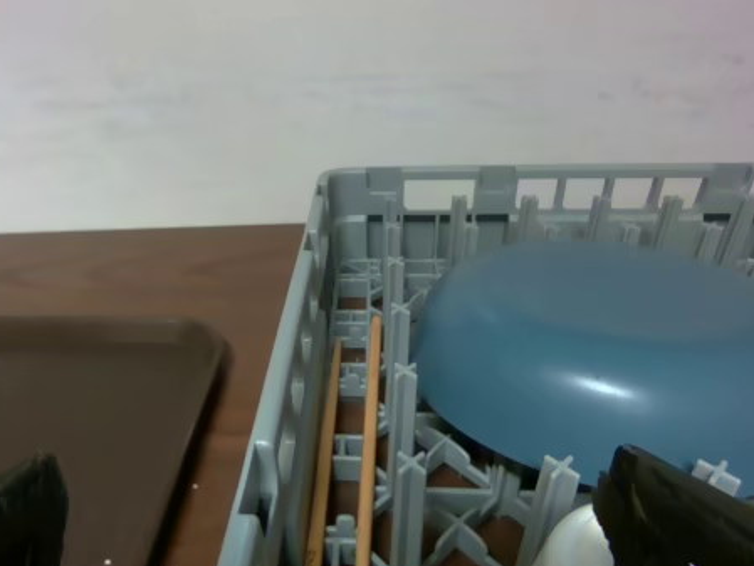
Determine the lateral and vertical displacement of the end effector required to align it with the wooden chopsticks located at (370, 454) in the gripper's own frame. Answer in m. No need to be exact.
0.02 m right, 0.13 m down
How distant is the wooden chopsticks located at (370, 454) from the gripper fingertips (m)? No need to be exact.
0.21 m
